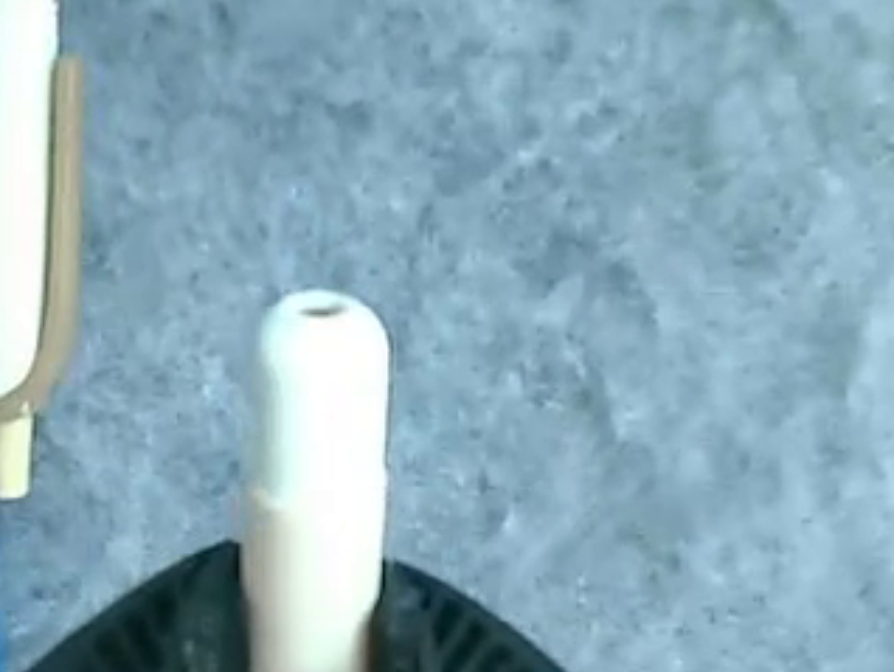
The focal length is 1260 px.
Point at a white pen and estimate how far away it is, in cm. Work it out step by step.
Position in the image: (310, 493)
Edges: (250, 655), (368, 662)
Size in pixels = √((368 - 250)² + (662 - 655)²) = 118 px
True size ≈ 1.1 cm
Depth = focal length · true size / size in pixels = 1260 · 1.1 / 118 = 11.7 cm
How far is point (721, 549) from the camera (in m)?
0.191
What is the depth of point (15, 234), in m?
0.164
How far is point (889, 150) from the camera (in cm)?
17.7
